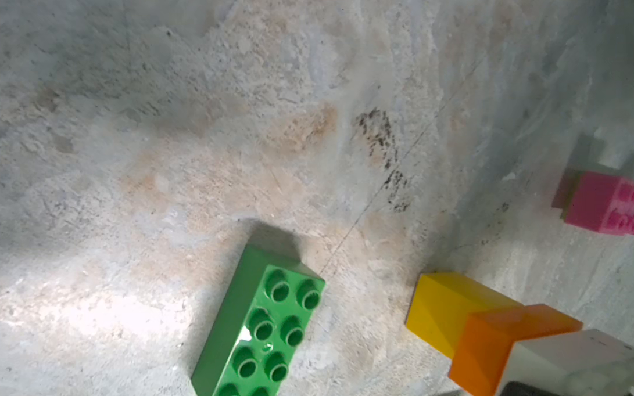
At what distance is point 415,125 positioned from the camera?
0.656ft

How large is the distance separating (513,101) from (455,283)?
9.6 cm

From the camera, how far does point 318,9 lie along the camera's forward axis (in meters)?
0.154

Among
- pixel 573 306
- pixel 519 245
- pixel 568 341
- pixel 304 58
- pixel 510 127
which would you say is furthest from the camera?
pixel 573 306

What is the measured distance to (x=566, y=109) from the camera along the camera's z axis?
0.267m

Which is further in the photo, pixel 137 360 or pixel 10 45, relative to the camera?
pixel 137 360

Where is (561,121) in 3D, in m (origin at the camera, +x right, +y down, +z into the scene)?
(0.138, -0.041, 0.267)

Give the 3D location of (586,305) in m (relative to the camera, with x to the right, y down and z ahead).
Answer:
(0.212, 0.083, 0.368)

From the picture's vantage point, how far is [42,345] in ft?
0.401

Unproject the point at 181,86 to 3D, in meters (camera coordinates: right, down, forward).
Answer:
(-0.048, -0.036, 0.130)

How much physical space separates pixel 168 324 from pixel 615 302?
398mm

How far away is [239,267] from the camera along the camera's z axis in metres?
0.161

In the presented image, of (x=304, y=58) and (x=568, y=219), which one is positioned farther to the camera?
(x=568, y=219)

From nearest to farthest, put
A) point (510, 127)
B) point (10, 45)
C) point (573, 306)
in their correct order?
point (10, 45) → point (510, 127) → point (573, 306)

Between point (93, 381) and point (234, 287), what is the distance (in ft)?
0.215

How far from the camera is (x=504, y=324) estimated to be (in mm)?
198

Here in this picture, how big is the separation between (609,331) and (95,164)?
0.456m

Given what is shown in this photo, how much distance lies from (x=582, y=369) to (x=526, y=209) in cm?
12.1

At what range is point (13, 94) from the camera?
10.1cm

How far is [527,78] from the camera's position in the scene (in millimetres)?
238

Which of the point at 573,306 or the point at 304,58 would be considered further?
the point at 573,306

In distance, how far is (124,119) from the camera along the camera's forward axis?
0.399 feet

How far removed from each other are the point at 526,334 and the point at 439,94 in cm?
10.8
